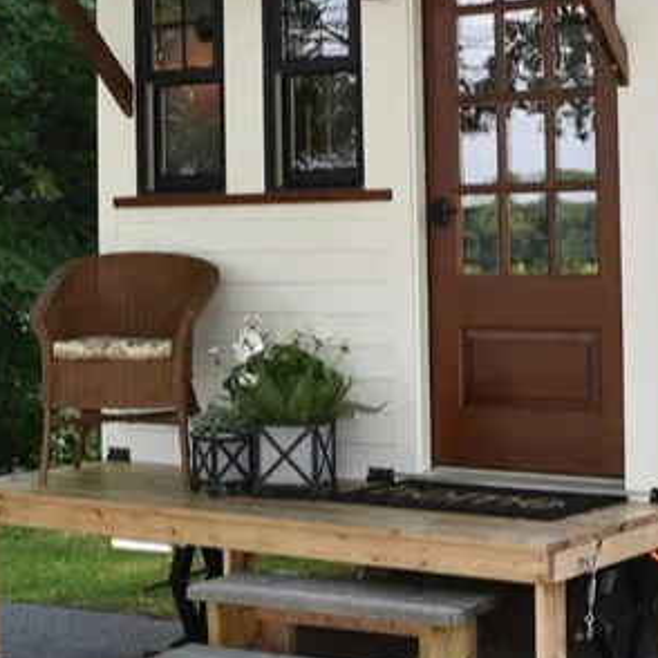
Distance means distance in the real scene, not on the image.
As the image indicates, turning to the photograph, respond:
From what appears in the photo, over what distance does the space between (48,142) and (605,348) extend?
357 inches

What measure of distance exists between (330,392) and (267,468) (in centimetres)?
36

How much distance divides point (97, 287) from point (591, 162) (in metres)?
2.19

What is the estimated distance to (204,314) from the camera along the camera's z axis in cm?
702

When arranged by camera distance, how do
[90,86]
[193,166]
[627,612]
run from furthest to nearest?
[90,86]
[193,166]
[627,612]

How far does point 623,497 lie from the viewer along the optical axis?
18.8 ft

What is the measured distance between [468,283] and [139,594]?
284 cm

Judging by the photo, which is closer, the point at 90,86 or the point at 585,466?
the point at 585,466

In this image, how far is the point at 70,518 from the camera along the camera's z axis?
6.15 m

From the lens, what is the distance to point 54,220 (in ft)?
46.6

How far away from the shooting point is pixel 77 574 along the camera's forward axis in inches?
352

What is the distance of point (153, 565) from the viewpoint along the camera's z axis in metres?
9.04

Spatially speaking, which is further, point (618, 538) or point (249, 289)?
point (249, 289)

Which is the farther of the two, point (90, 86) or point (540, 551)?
point (90, 86)

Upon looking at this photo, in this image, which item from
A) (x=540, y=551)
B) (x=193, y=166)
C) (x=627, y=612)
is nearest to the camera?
(x=540, y=551)

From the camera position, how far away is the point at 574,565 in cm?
499

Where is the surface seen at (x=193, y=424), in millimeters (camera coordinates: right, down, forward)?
(-503, 352, 6279)

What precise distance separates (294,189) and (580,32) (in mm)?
1398

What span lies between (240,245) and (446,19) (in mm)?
1307

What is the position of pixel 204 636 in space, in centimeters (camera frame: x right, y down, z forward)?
(-49, 122, 675)

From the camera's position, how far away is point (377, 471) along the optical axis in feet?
21.2

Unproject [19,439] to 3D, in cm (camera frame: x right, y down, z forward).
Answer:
(-257, 91, 1413)

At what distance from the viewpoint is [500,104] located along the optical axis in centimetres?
623
